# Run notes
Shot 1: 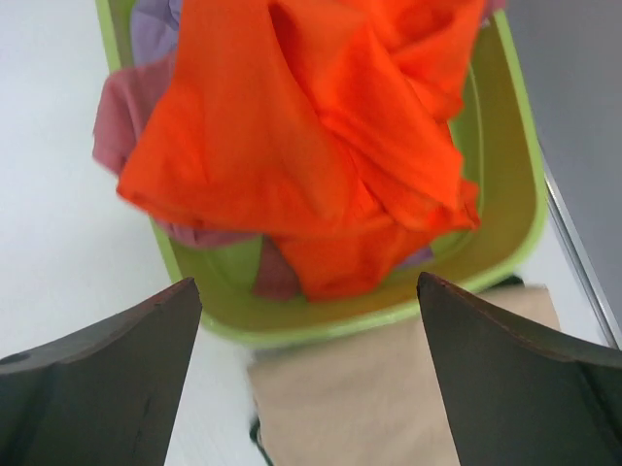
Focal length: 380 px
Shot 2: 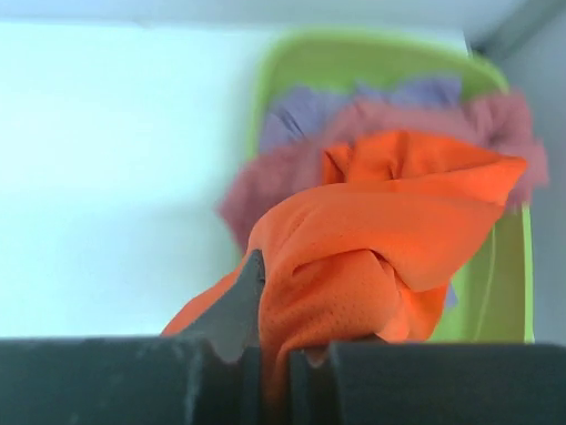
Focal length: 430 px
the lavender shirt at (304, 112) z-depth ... 0.478 m
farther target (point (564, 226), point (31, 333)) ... point (564, 226)
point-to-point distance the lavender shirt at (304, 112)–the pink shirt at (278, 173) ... 0.102 m
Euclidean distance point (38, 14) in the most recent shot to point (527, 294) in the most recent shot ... 0.590 m
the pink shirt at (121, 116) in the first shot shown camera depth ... 0.242 m
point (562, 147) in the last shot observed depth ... 0.479 m
